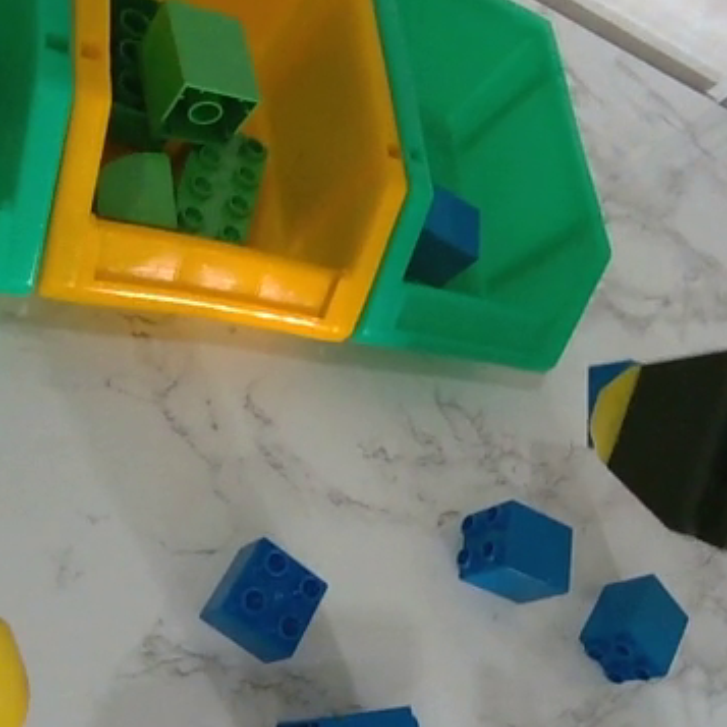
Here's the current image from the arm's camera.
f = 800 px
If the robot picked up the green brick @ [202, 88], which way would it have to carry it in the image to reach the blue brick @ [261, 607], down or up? down
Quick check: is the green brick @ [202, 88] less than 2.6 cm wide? no
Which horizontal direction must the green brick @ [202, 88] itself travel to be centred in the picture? right
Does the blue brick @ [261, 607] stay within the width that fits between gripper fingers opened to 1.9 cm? no
